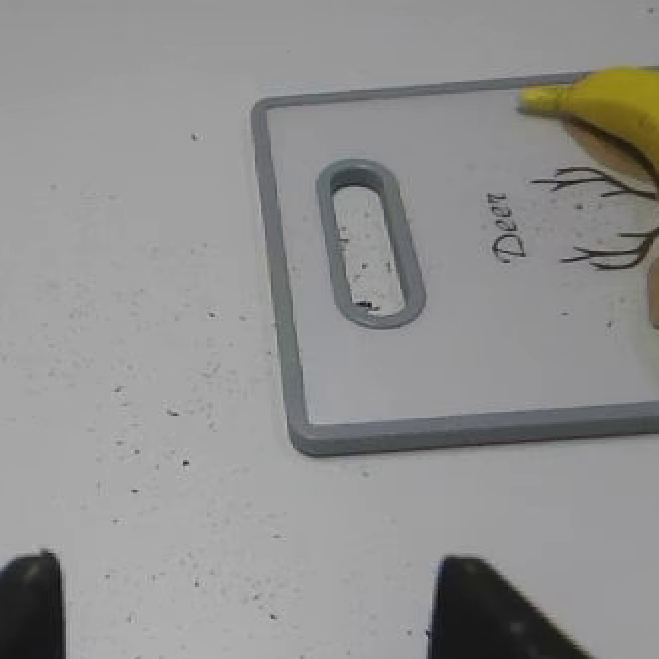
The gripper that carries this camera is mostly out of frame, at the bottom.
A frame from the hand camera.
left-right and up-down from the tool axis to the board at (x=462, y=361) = 9 cm to the right / 7 cm down
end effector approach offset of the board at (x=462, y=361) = 29 cm
